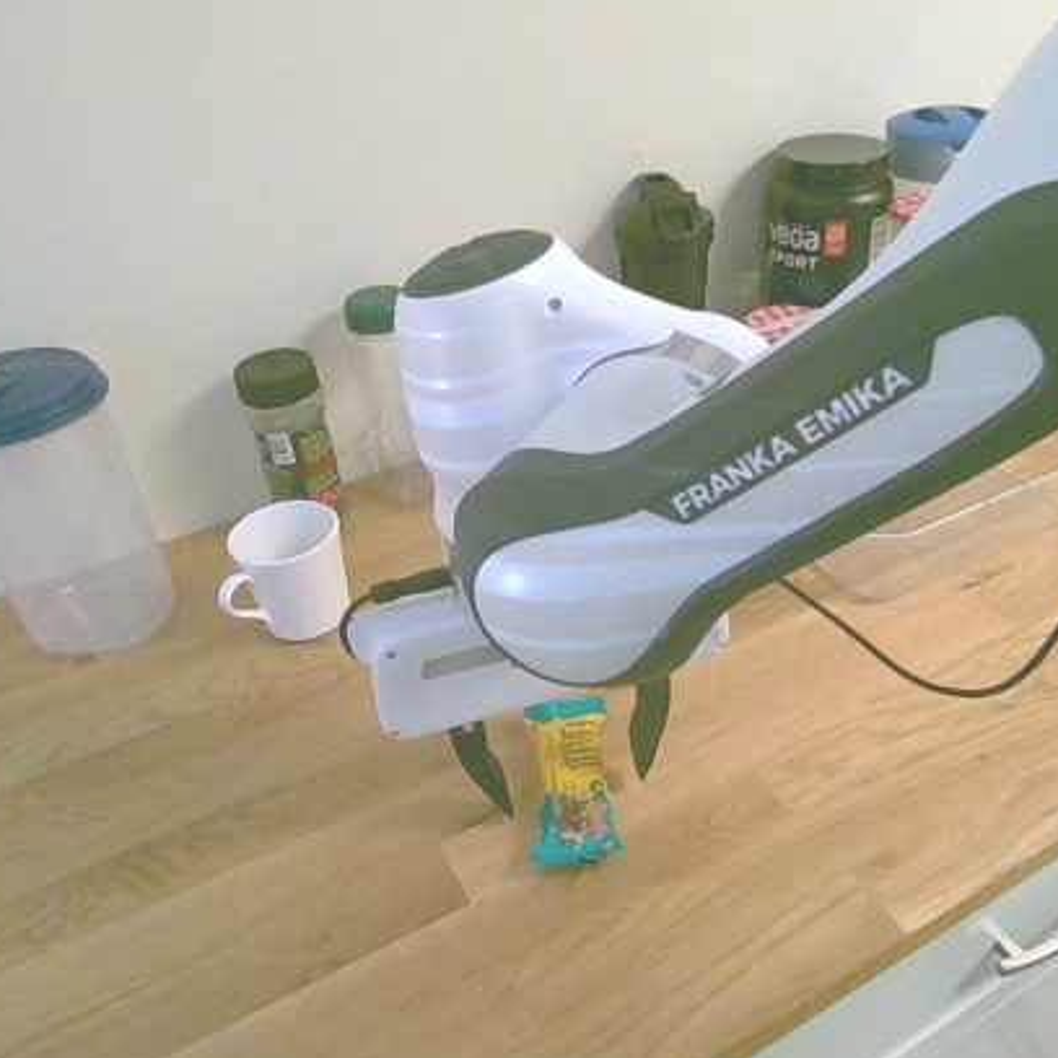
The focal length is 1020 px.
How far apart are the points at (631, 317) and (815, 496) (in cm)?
14.8
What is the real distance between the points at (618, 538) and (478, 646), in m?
0.224
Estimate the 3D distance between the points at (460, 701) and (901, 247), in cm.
35.4
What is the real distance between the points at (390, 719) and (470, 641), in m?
0.065
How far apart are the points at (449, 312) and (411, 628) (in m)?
0.176
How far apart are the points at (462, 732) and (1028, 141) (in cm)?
42.0
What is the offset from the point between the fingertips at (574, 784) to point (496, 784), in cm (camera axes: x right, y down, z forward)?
-4.6, -0.8, -3.4
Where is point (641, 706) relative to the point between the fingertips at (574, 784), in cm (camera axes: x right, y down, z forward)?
4.0, -5.5, -4.3
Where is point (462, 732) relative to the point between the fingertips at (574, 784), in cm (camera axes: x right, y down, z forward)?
-6.2, -4.4, -6.5
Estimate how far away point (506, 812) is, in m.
0.625
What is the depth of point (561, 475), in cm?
33.7
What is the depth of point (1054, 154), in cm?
25.3
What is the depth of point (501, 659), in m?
0.543
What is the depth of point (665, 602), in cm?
33.8
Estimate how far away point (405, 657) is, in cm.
52.6
